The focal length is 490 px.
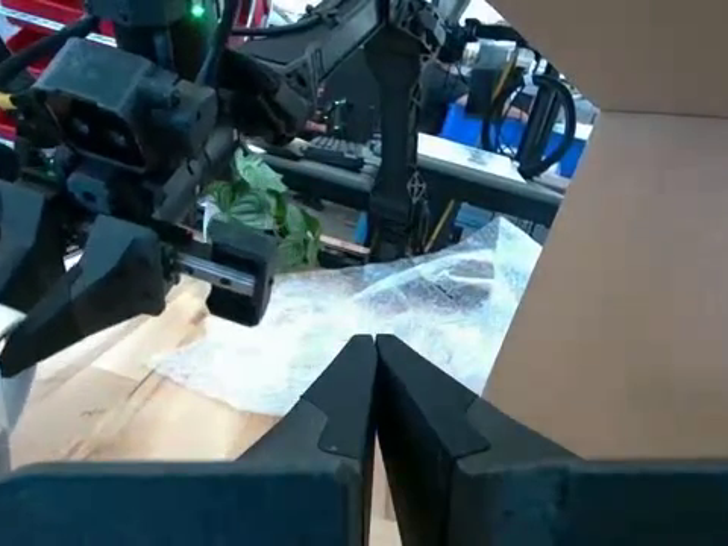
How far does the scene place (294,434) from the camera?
0.062 m

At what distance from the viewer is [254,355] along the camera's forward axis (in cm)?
45.9

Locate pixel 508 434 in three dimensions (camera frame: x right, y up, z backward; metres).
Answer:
(0.019, -0.021, -0.065)

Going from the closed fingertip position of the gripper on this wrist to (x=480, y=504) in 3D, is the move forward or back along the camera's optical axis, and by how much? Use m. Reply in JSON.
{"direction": "back", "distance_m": 0.057}

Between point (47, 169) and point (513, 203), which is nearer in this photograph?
point (47, 169)

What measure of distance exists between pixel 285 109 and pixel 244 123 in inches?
1.18

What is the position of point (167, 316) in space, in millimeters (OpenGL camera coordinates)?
(-205, -45, -501)

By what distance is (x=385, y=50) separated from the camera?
21.29 inches

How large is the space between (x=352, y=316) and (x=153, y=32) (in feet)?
1.307

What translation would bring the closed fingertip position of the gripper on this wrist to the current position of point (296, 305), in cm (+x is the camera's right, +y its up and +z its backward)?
(-8.3, -1.9, -46.4)

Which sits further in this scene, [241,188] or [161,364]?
[241,188]

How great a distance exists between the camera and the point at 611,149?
0.779ft

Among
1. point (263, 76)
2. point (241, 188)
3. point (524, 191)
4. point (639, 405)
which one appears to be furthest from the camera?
point (524, 191)

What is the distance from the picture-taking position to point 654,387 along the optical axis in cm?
20.4

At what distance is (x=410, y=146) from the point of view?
0.636 m

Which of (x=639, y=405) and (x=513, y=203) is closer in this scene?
(x=639, y=405)

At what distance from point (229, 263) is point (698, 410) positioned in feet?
0.680

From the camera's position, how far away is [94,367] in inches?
15.29

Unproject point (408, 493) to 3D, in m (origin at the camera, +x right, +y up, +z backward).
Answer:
(0.007, -0.035, -0.079)

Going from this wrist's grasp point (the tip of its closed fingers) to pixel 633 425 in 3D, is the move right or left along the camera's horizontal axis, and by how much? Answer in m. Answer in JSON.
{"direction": "right", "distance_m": 0.107}

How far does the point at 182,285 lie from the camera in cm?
57.5

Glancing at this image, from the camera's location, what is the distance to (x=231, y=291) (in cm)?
24.8

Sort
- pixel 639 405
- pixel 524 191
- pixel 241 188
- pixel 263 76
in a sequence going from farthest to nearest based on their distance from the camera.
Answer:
1. pixel 524 191
2. pixel 241 188
3. pixel 263 76
4. pixel 639 405

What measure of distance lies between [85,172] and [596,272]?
0.242m

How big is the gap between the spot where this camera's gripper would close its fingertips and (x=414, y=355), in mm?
19

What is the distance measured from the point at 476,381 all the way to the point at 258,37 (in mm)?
374

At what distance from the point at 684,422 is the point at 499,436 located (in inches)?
6.60
